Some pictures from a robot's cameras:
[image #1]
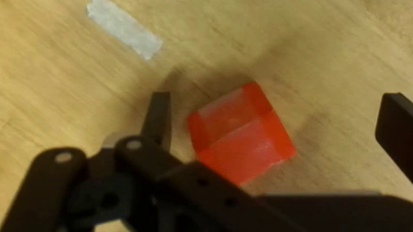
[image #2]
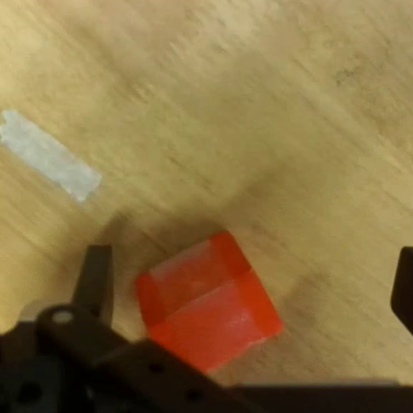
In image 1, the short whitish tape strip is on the left.
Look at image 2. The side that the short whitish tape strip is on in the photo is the left.
